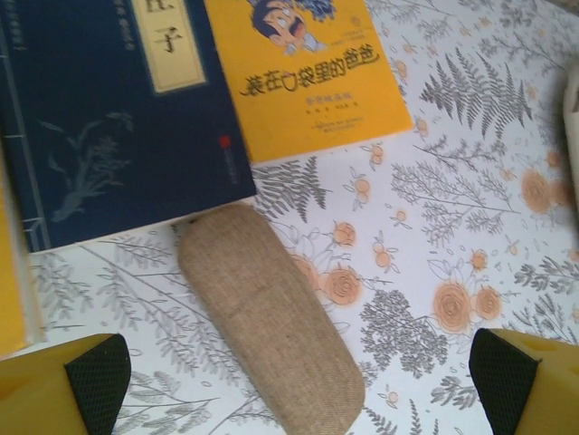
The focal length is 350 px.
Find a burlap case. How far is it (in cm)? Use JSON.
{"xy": [272, 327], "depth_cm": 20.2}
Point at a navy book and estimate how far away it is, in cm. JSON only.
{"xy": [100, 109], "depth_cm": 20.8}
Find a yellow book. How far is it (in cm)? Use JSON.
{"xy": [298, 63], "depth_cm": 27.3}
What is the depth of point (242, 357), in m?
0.199
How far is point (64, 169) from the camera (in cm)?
20.0
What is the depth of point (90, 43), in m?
0.213
